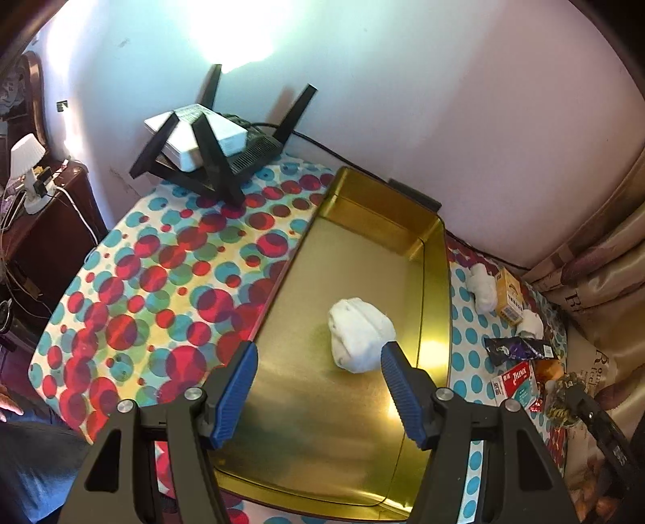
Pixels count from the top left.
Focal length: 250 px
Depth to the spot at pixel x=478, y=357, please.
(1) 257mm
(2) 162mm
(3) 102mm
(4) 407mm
1
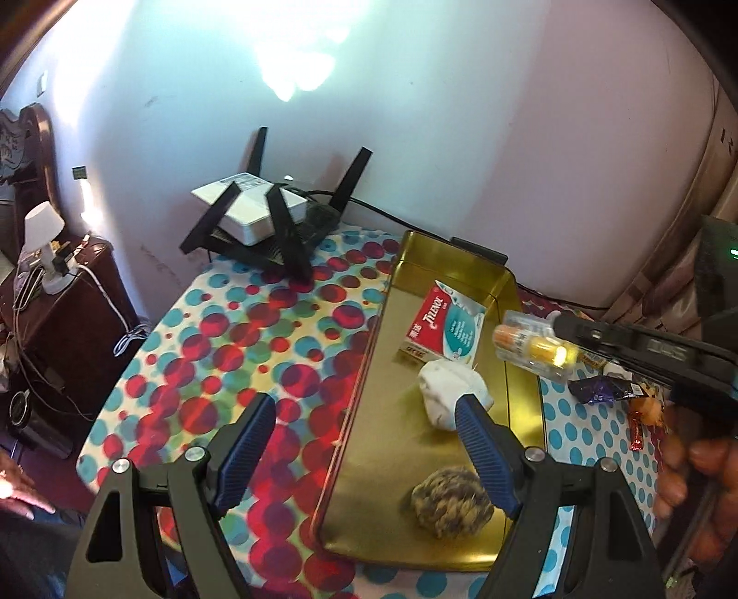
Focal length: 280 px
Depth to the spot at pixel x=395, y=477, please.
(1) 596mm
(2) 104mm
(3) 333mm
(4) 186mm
4
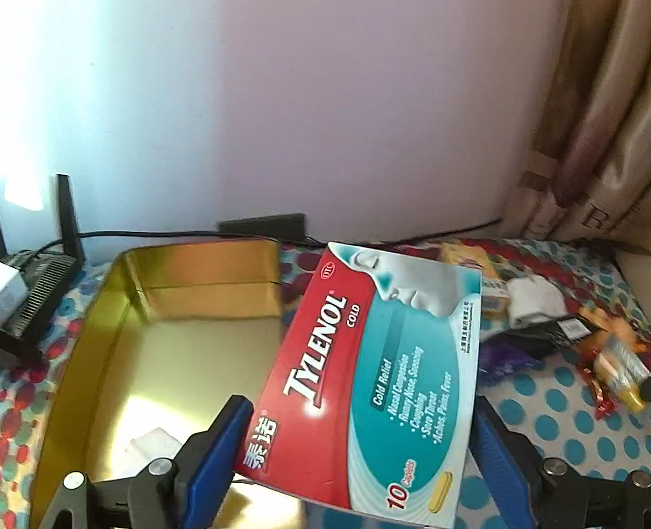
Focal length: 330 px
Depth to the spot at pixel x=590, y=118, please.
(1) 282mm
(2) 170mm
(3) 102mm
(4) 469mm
1
